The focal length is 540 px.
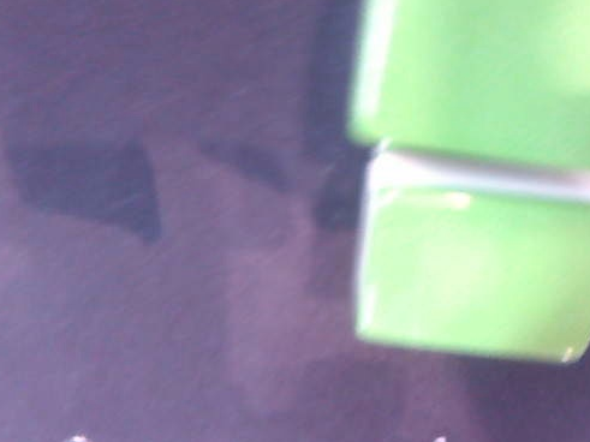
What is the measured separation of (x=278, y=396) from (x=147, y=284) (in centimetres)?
5.6

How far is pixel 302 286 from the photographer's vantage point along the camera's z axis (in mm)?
155

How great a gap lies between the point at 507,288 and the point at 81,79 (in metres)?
0.108

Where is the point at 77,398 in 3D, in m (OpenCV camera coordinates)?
(-0.074, 0.060, 0.185)

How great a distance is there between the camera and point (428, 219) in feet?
0.312

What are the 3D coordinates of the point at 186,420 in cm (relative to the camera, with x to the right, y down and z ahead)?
(-3.7, 6.9, 18.5)

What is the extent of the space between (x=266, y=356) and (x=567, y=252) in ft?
0.329

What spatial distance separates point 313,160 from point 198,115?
0.030m

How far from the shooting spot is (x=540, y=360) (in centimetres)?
15.9

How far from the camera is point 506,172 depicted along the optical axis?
9.5cm

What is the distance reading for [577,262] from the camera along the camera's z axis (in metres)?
0.095

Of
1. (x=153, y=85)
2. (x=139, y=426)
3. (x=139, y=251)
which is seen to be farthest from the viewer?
(x=139, y=426)

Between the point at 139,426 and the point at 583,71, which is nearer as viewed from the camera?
the point at 583,71

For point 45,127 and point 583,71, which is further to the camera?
point 45,127

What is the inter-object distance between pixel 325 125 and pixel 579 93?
0.063 m

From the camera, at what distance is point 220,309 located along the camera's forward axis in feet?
0.531

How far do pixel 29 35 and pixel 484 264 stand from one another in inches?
4.49

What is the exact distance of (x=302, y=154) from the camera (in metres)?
0.138

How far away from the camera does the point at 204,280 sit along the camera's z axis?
0.158 meters

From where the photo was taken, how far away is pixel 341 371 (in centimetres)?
16.8

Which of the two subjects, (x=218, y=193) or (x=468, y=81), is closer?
(x=468, y=81)

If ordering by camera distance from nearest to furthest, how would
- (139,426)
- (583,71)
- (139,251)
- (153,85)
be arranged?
(583,71) < (153,85) < (139,251) < (139,426)

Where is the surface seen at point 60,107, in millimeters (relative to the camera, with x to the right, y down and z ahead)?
(-58, -28, 139)
